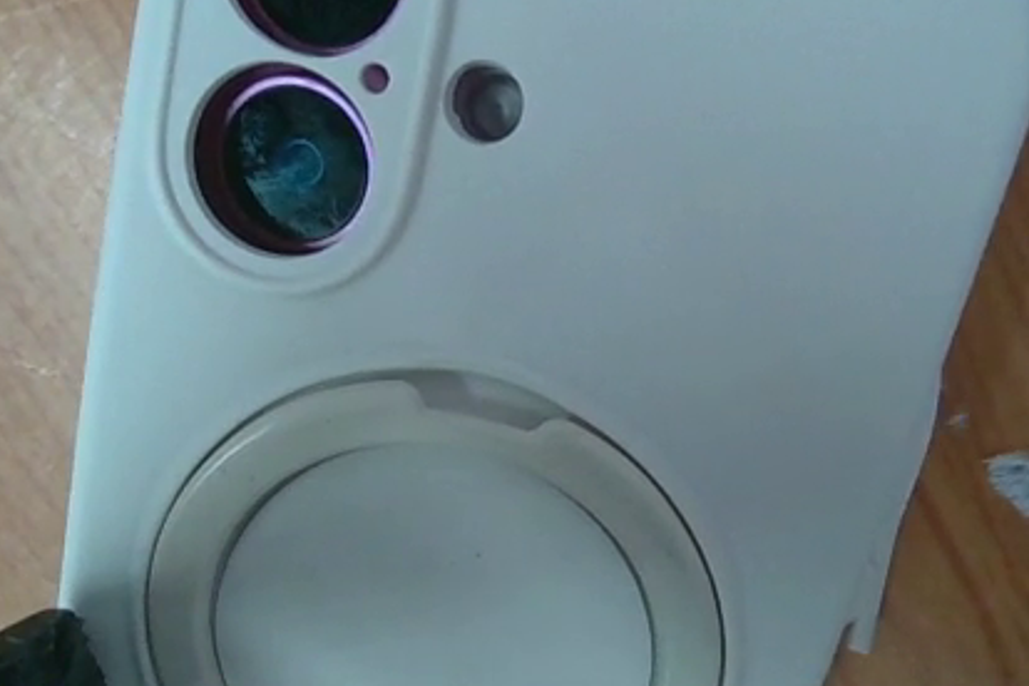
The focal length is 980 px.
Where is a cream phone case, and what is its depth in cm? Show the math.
Pixel: (488, 508)
Edges: (93, 326), (920, 458)
Apparent span = sqrt((920 - 93)^2 + (458 - 326)^2) = 837 px
Physical span: about 7.6 cm
Depth = focal length * physical span / apparent span = 980 * 7.6 / 837 = 8.9 cm
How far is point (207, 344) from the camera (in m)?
0.09
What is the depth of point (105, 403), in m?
0.09
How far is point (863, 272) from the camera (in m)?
0.08
